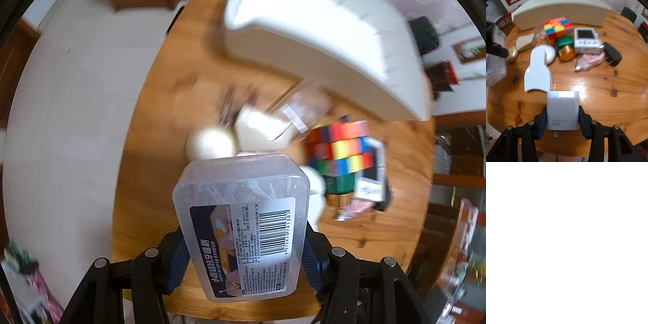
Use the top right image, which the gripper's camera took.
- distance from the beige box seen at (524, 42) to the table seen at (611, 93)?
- 22.9 centimetres.
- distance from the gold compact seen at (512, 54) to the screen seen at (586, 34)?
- 18.4 centimetres.
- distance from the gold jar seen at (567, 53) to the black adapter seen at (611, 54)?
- 9.3 centimetres.
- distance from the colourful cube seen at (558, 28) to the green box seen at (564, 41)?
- 2.7 centimetres.
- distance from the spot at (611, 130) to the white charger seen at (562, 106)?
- 7.0 centimetres.
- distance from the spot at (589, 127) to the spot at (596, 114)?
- 7.0 centimetres.
